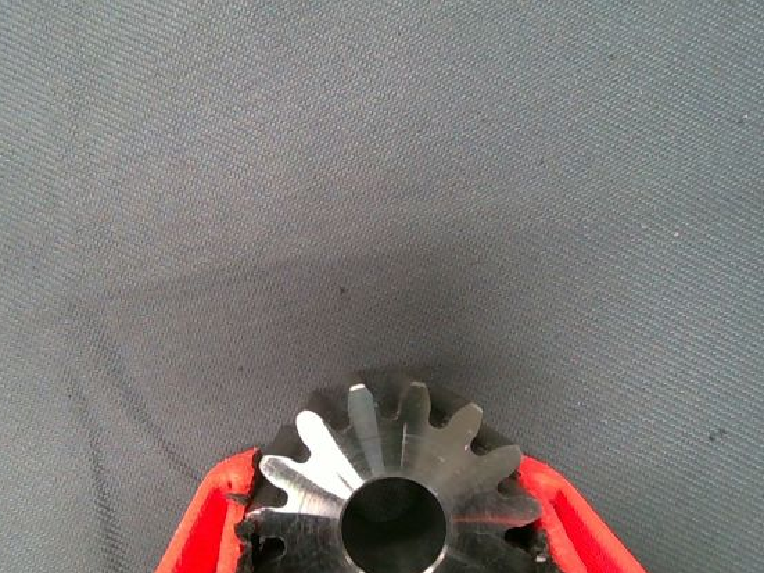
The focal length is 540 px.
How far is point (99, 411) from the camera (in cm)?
10.6
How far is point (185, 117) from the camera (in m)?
0.104
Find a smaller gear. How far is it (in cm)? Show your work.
Position in the image: (393, 533)
Edge pixels: (258, 527), (531, 520)
Size in the image = √((531 − 258)² + (527 − 520)²) = 273 px
True size ≈ 3.8 cm
Depth = focal length × true size ÷ size in the image = 540 × 3.8 ÷ 273 = 7.5 cm
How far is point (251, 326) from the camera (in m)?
0.105
